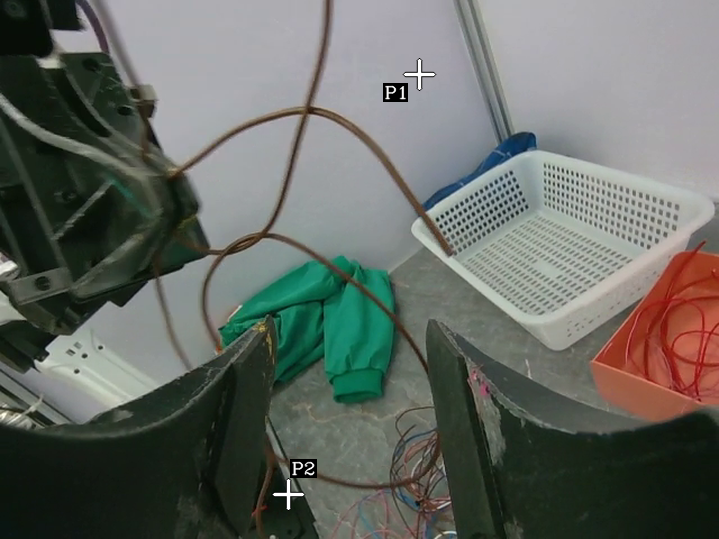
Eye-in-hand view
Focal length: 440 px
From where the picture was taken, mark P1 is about 83.2 centimeters away.
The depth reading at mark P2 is 56.8 centimeters.
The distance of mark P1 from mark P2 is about 74.5 centimeters.
